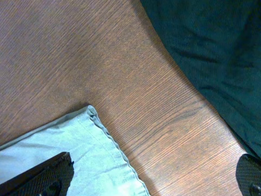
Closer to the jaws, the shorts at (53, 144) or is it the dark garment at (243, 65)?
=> The dark garment
